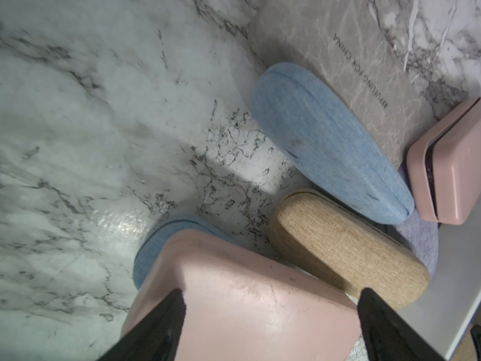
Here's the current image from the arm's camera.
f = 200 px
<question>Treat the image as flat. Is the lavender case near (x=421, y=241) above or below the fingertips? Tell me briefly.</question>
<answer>The lavender case near (x=421, y=241) appears above the fingertips in the image.</answer>
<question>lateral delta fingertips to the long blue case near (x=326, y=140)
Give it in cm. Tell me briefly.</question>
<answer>3.6 centimeters right, approximately.</answer>
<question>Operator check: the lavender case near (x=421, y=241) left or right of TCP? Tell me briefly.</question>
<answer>Pretty sure it's right.</answer>
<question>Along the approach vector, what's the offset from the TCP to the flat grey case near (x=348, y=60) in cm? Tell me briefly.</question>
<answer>It's 10.0 centimeters.</answer>
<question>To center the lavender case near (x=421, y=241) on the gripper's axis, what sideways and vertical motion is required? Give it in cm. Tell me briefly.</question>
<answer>The gripper should go 15.5 centimeters right and 5.3 centimeters down.</answer>
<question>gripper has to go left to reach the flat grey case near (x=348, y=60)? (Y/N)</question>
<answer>N</answer>
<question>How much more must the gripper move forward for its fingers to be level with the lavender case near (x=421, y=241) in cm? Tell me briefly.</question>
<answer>Something like 9.5 centimeters.</answer>
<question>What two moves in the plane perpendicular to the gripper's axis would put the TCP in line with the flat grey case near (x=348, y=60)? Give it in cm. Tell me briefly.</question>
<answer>Move the gripper 5.7 centimeters right and 9.5 centimeters up.</answer>
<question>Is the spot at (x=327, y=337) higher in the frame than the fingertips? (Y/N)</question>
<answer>N.</answer>
